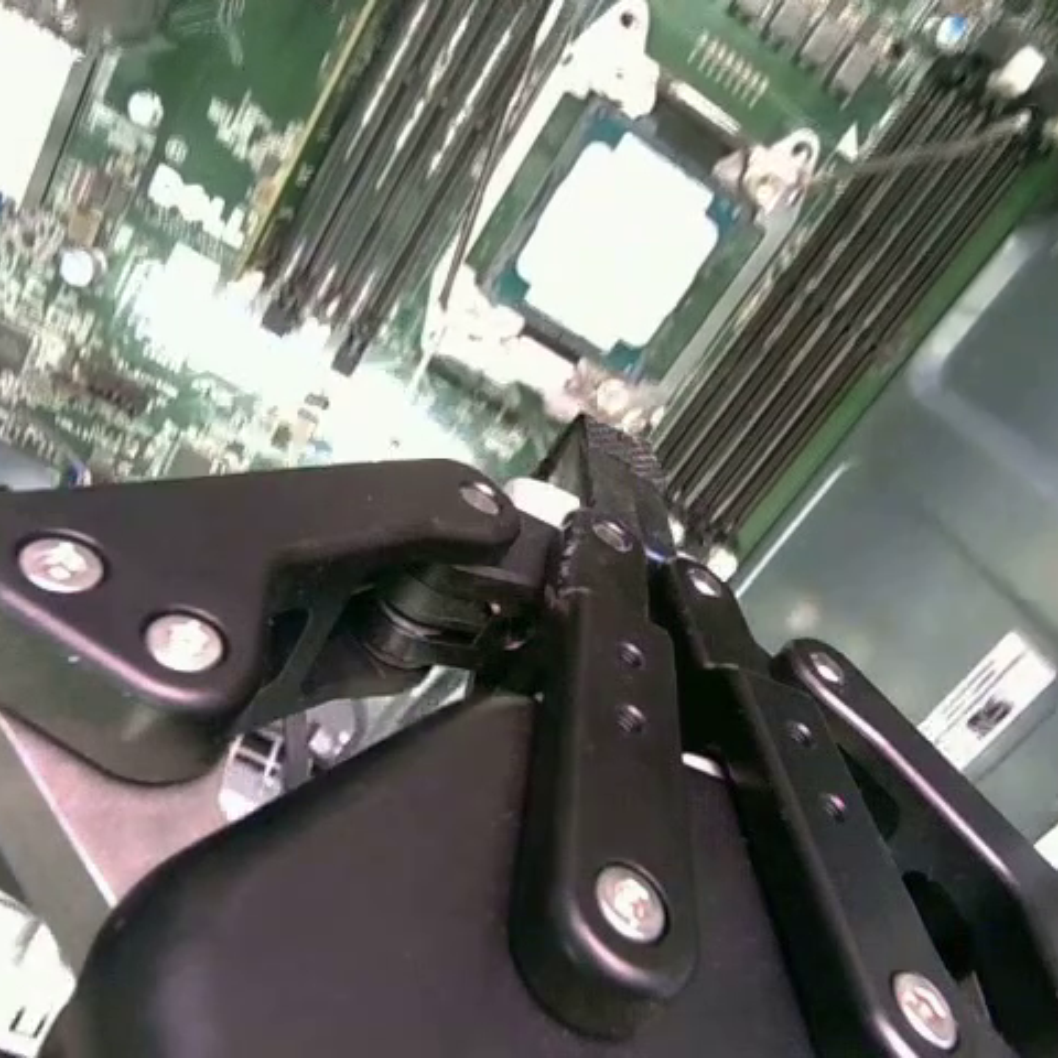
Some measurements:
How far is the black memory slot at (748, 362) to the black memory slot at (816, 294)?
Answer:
2.6 cm
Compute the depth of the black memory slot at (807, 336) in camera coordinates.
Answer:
25.2 cm
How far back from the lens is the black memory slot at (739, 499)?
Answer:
27.2 cm
